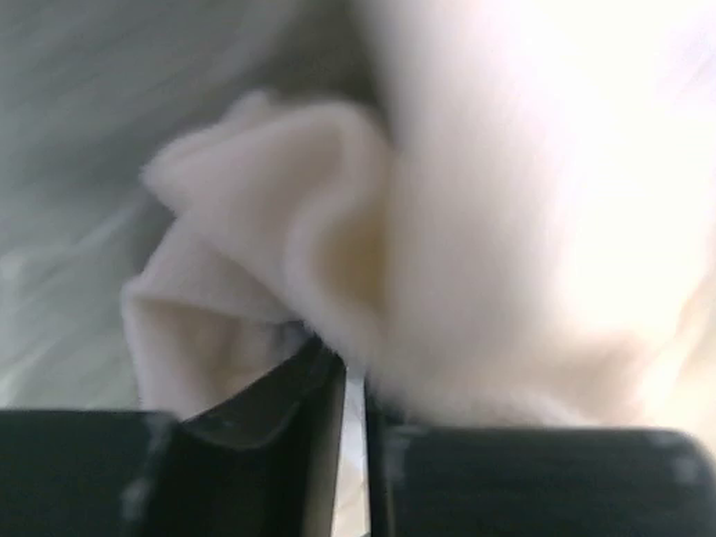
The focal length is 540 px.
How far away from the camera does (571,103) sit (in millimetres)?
105

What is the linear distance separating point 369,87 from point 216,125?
3.1 cm

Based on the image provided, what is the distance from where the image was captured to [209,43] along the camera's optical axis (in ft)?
0.298

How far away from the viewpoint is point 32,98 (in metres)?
0.087

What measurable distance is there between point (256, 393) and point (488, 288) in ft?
0.171

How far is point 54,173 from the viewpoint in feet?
0.313

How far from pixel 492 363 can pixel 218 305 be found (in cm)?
6.0

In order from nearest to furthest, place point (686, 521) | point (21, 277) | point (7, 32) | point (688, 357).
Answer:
point (686, 521)
point (7, 32)
point (21, 277)
point (688, 357)

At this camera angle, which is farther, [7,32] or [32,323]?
[32,323]

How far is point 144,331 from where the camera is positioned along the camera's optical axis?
11.6cm

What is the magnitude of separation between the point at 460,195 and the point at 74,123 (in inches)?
2.77

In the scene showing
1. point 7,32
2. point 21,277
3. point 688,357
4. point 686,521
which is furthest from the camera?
point 688,357

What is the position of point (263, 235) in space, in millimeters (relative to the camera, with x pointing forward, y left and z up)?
(106, 18, 6)

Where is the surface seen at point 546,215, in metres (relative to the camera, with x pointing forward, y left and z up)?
(0.110, -0.039, 0.011)

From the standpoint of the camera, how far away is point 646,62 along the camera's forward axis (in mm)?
110

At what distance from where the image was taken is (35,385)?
123 mm

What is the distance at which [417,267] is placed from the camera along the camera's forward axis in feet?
0.358

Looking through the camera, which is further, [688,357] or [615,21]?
[688,357]

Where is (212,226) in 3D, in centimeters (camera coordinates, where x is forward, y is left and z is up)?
(10.6, 2.8, 0.8)

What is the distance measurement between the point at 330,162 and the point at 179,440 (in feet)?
0.235

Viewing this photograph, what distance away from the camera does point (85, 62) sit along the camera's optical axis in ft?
0.284

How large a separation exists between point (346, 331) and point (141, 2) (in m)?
0.067

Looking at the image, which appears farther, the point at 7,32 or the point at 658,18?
the point at 658,18
